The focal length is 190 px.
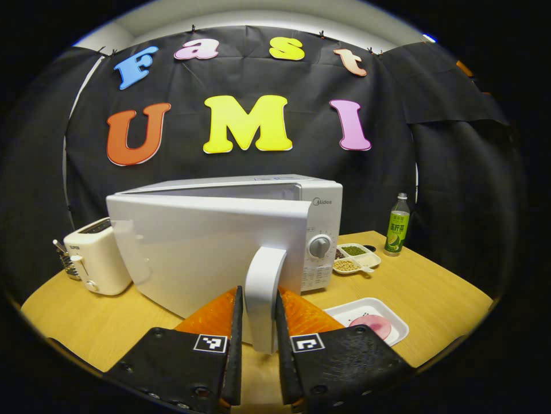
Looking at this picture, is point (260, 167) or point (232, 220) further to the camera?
point (260, 167)

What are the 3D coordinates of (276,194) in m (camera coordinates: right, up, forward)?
(0.002, 0.022, 0.275)

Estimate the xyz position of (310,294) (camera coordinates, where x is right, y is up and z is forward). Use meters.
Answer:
(0.073, -0.195, 0.321)

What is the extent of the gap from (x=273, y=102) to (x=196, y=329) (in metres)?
0.791

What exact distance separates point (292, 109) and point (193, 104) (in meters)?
0.395

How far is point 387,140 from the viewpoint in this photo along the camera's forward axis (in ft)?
2.299

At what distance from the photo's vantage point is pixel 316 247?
0.919ft

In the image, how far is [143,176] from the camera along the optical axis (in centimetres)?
54.7

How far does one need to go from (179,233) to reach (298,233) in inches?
4.07

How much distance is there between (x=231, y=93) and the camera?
589 mm

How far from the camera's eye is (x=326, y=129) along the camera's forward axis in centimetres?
67.2

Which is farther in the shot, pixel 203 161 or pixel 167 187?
pixel 203 161

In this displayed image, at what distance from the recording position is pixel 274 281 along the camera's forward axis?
0.107 metres

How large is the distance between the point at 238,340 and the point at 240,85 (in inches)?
32.96

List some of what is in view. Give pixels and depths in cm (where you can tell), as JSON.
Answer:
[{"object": "light wooden table", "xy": [430, 287]}, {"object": "white microwave door", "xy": [206, 252], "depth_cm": 14.2}, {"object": "cream plastic toaster", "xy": [94, 256]}, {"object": "white rectangular tray", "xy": [349, 313], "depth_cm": 25.7}, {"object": "grey round knob", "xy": [319, 246], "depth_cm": 27.9}, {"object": "pink round food", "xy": [371, 325]}]

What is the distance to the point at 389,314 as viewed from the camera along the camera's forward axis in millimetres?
220

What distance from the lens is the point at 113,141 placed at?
0.474m

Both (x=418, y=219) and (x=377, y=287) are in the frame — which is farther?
(x=418, y=219)
